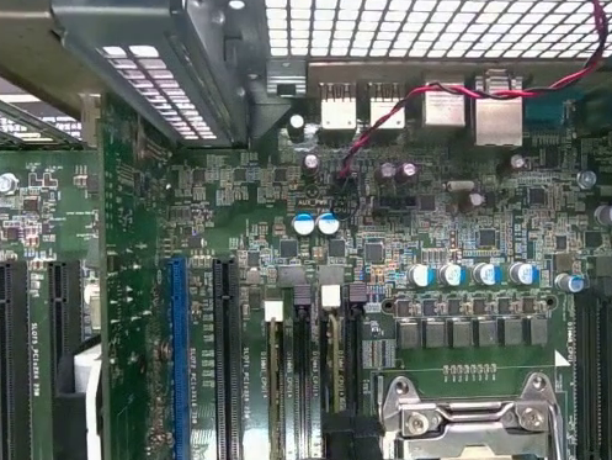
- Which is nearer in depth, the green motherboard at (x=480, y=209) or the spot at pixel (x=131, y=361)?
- the spot at pixel (x=131, y=361)
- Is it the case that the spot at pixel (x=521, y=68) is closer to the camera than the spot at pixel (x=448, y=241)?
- yes
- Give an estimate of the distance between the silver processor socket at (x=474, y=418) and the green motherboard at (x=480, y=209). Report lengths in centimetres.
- ~8.3 cm
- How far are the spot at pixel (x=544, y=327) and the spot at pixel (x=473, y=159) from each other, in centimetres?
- ~7.2 cm
